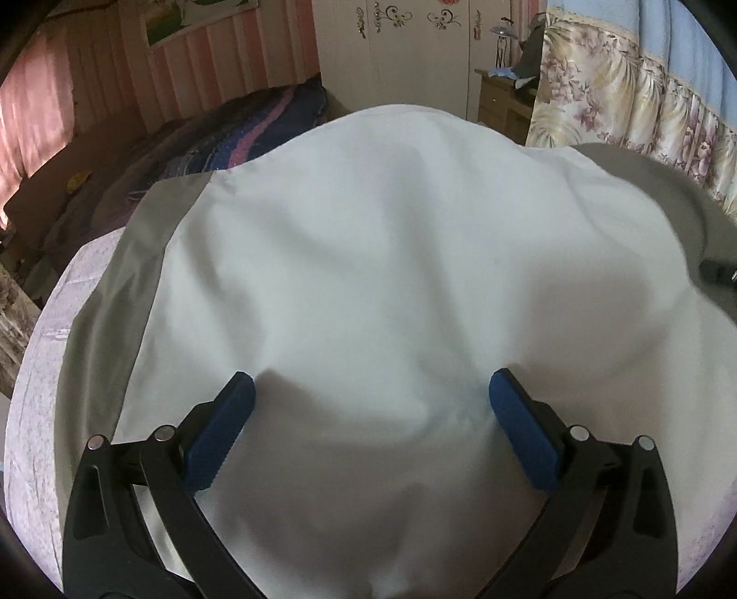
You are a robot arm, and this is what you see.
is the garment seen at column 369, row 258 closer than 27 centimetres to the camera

Yes

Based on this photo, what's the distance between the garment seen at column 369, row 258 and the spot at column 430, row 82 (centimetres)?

252.1

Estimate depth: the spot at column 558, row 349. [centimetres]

10.5

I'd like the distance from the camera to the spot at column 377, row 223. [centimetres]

14.6

